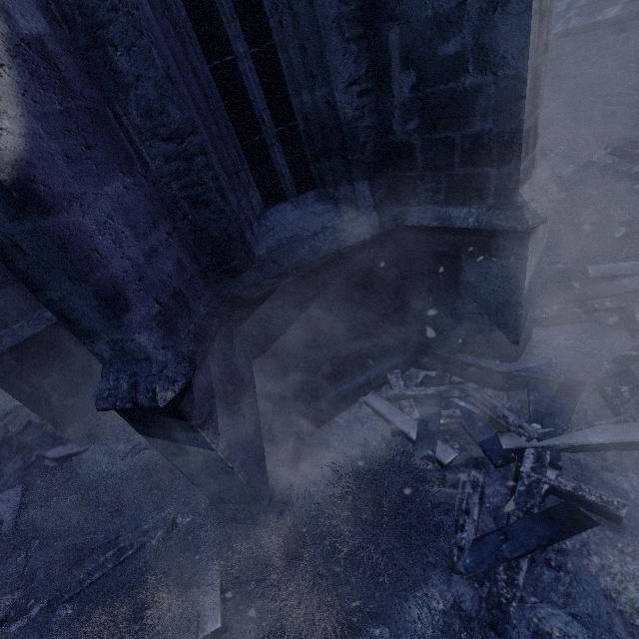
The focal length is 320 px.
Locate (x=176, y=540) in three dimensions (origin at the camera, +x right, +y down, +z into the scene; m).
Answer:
(-1.64, 2.54, 3.67)

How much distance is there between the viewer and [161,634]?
2.80 meters

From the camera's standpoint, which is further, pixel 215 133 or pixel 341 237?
pixel 341 237

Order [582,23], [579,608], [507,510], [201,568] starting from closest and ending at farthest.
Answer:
[579,608], [507,510], [201,568], [582,23]

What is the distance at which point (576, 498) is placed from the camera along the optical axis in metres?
2.93

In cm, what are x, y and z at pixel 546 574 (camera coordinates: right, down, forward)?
(190, 213, 267)

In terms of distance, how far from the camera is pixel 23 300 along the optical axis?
13.5 feet

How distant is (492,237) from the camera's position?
3008 millimetres

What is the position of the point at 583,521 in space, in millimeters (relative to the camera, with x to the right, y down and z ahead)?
(2263, 1733, 2738)

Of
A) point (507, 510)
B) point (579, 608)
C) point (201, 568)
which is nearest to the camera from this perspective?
point (579, 608)

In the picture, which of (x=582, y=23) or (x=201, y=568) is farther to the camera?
(x=582, y=23)

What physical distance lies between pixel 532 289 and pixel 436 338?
1.29 m

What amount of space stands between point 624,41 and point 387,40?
11171 mm

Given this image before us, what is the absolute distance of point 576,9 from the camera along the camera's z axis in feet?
31.7

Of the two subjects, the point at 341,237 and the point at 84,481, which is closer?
the point at 341,237

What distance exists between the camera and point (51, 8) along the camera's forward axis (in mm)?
1960

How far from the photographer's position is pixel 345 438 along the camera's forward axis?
168 inches

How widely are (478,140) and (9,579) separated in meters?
6.78

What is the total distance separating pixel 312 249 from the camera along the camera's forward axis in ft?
11.0

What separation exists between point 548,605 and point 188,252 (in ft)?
13.7

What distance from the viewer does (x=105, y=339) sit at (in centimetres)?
227

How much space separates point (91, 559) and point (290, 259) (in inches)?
170

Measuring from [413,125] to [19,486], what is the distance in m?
7.04
